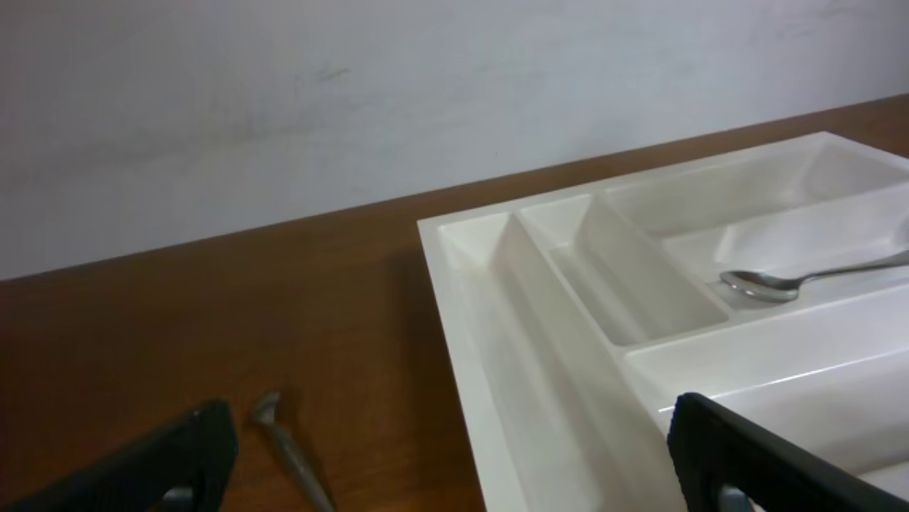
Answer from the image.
Query: Where, right or left, would the utensil near (294,460) be in a top-bottom flipped copy of the picture?
Result: left
Query: If a vertical line swept across the image from left to right, which would it hit last: the shiny metal handle near (885,263) or the utensil near (294,460)?
Result: the shiny metal handle
Query: If the camera image were accidentally flipped horizontally twice, which side of the gripper would the shiny metal handle near (885,263) be on, left or right?
Result: right
Query: If this photo were printed on thin paper, held up to a light and viewed from the back, on which side would the spoon near (769,289) be: right or left?
Result: left
